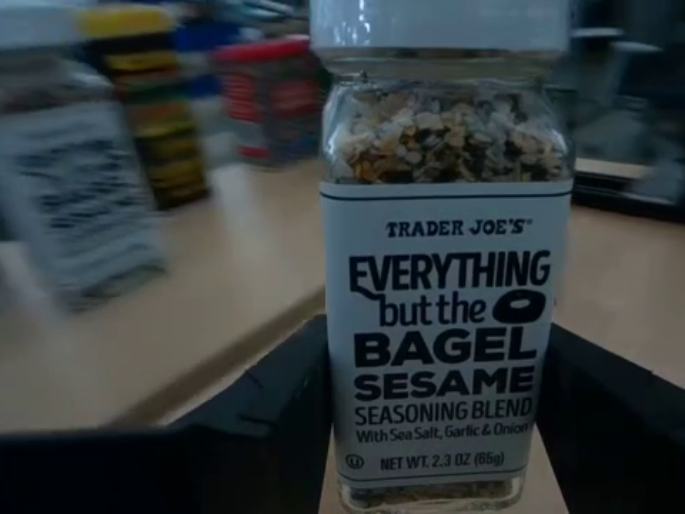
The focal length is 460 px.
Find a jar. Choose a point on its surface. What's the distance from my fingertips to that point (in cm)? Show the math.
Where the fingertips would meet: at (440, 342), depth ~ 11.0 cm
Jar: at (448, 154), depth ~ 7.0 cm
Ahead = object depth - fingertip depth = 7.0 - 11.0 = -4.0 cm
Right of the fingertips ~ -0.2 cm
Down from the fingertips ~ -3.5 cm
Distance = sqrt(ahead**2 + right**2 + down**2) = sqrt((-4.0)**2 + (-0.2)**2 + (-3.5)**2) = 5.3 cm
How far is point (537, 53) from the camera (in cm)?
6.8
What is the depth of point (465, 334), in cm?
8.0
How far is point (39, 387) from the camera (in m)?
0.145
